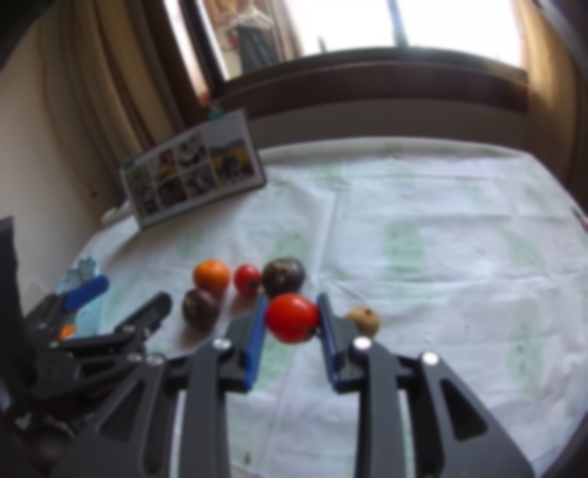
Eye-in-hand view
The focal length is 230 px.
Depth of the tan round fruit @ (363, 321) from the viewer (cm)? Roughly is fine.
14 cm
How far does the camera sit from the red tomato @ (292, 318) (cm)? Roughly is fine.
11 cm
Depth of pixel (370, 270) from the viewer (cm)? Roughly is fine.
20 cm
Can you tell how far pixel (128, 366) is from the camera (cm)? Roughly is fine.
8 cm
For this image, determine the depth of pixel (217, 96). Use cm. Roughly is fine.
72 cm
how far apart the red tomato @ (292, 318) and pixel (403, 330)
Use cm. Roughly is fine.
10 cm
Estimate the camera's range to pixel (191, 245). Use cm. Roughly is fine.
30 cm
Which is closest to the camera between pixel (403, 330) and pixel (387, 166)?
pixel (403, 330)
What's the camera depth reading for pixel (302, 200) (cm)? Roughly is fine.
31 cm
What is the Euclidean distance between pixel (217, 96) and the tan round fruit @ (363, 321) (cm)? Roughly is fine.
92 cm
